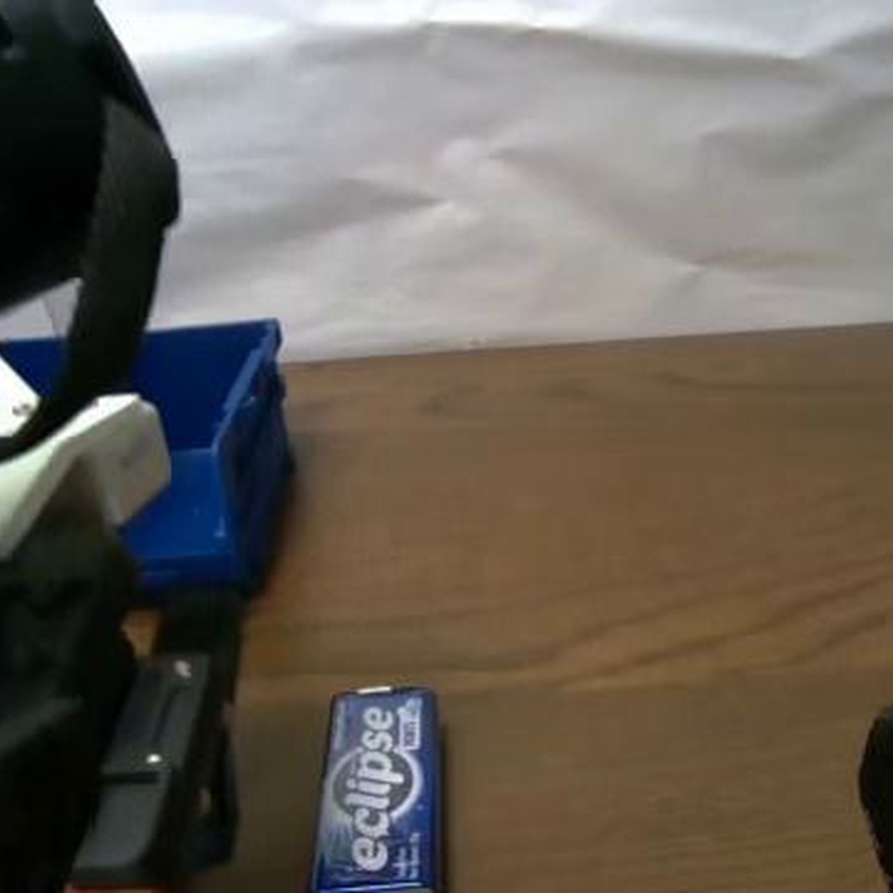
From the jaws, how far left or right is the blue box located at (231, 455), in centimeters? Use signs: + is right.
-11.8
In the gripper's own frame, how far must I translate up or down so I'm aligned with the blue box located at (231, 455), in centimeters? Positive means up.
-9.9
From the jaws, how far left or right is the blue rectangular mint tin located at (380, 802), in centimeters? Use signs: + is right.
-3.5
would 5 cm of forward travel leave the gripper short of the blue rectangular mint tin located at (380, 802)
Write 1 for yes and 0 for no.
1
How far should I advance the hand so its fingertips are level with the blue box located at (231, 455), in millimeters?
245
